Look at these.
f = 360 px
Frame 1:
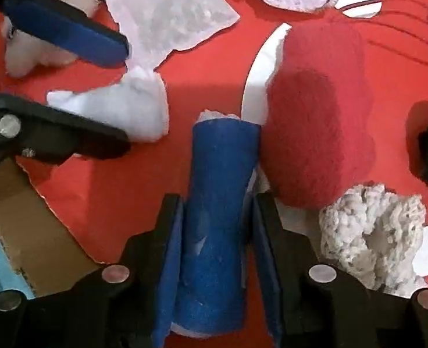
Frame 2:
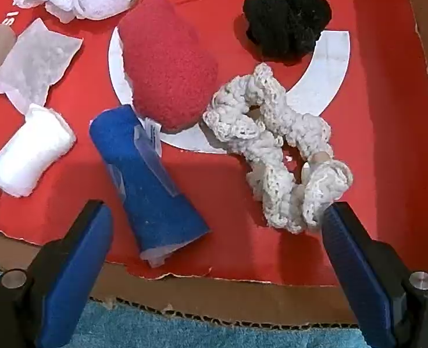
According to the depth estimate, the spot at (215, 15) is 0.194 m from the camera.
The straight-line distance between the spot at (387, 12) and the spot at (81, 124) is 0.177 m.
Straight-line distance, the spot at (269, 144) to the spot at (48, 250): 0.097 m.
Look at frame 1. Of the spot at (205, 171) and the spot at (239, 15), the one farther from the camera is the spot at (239, 15).
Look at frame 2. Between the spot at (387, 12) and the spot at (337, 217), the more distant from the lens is the spot at (387, 12).
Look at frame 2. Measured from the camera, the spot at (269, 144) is 0.148 m away.
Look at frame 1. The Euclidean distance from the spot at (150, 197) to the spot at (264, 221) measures 0.056 m.
